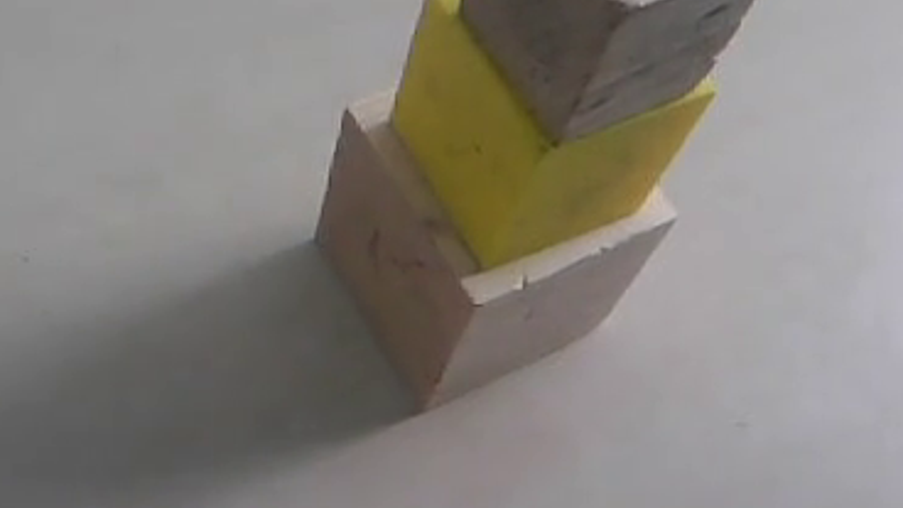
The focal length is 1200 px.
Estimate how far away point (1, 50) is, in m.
0.457
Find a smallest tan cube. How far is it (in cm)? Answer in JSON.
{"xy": [457, 325], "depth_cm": 36.9}
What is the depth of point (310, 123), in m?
0.471
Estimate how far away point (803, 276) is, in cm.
48.7
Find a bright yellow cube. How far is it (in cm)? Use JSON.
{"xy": [516, 190], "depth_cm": 32.6}
